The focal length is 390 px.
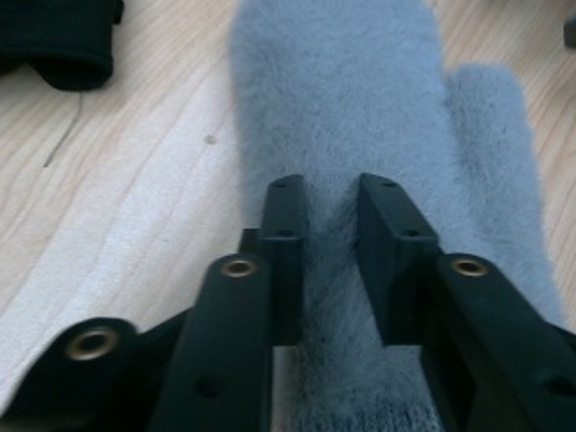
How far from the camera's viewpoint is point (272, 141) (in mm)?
133

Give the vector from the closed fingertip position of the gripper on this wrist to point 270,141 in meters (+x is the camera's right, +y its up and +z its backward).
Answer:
(-0.021, 0.032, -0.021)

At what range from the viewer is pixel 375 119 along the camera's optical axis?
0.137 meters

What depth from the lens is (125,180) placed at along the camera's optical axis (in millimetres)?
137

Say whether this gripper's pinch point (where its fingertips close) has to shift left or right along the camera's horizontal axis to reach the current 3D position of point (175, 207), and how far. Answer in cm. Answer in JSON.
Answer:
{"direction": "left", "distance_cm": 5.3}

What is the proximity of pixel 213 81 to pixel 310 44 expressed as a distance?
1.64 inches

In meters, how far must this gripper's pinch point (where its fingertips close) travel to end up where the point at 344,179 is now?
0.022

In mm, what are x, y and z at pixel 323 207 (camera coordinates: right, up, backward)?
(11, 3, -119)

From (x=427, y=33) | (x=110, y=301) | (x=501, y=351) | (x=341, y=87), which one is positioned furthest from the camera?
(x=427, y=33)

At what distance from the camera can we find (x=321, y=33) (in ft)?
0.515

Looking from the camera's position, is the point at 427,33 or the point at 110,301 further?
the point at 427,33

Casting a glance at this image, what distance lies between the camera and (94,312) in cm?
12.0

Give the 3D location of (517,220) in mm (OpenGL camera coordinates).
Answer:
(75, -1, -123)

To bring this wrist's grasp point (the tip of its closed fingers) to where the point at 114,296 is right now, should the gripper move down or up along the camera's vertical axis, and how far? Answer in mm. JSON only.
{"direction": "down", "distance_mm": 18}

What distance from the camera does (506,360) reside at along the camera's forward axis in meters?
0.050

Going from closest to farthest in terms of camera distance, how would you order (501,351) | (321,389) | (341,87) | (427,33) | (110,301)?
1. (501,351)
2. (321,389)
3. (110,301)
4. (341,87)
5. (427,33)

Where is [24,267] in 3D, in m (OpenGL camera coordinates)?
(-0.082, -0.016, -0.123)

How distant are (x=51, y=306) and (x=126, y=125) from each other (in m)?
0.068

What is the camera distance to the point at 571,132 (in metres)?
0.165

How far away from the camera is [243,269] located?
74 mm

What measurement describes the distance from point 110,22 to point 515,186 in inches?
6.19

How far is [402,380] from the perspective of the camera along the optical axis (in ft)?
0.318

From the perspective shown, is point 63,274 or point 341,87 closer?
point 63,274

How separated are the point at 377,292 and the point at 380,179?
0.033 meters

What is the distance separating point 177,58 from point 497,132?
128 mm

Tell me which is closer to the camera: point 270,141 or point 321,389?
point 321,389

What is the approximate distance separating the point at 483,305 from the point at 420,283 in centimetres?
1.7
